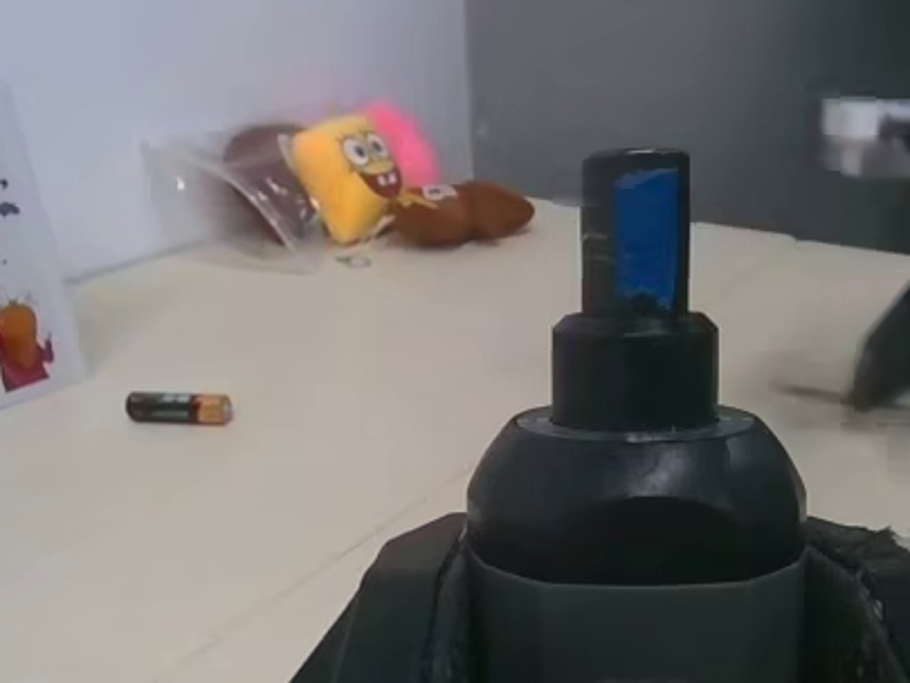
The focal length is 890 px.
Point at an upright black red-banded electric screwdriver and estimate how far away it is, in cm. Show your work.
Pixel: (634, 661)
Edge pixels: (468, 575), (803, 575)
Span in pixels = 803 - 468 = 335 px
Real span ≈ 3.1 cm
Distance = focal length · real span / span in pixels = 890 · 3.1 / 335 = 8.2 cm
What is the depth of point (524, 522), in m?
0.080
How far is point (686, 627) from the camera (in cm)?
7.7
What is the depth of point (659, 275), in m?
0.082
